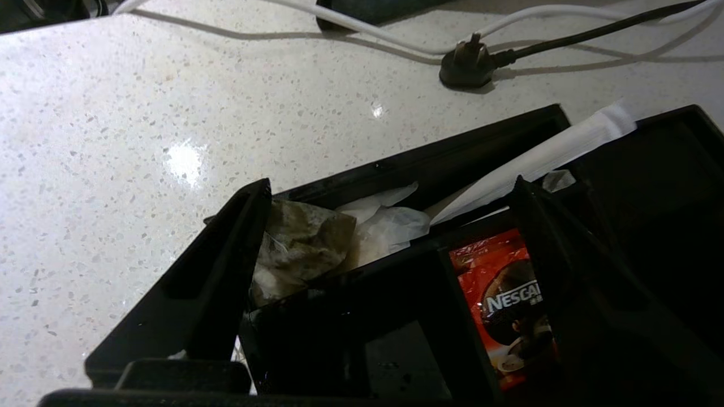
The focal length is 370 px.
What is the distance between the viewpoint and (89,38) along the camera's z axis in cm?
27.0

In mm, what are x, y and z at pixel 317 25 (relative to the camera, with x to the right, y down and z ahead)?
(-37, -142, 286)

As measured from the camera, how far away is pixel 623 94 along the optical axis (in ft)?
0.958

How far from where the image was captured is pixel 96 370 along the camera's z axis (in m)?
0.060

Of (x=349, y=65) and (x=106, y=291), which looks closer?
(x=106, y=291)

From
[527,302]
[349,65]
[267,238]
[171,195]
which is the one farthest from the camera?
[349,65]

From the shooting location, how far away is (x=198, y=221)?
0.215 meters

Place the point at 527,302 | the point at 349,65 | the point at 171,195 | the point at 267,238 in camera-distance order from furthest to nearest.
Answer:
the point at 349,65, the point at 171,195, the point at 527,302, the point at 267,238

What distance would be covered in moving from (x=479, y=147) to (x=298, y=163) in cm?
12.0

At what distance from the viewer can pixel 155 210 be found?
0.712ft

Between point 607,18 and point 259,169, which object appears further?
point 607,18

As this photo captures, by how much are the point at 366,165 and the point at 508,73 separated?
0.674 feet

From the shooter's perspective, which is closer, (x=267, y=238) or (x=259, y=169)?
(x=267, y=238)

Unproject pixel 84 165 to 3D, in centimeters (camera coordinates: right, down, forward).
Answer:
(-17.7, -2.5, 22.7)

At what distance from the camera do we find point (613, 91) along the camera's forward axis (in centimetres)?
29.3

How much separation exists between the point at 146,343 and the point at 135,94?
24.3 centimetres

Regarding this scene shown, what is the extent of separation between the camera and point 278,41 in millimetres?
277

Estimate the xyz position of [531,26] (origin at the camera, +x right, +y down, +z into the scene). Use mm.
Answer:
(144, -153, 309)

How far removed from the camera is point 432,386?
0.618ft

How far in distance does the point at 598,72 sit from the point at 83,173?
0.389 metres

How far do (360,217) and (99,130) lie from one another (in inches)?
7.94

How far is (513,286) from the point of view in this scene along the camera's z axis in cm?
17.2

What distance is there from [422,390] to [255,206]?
0.464ft
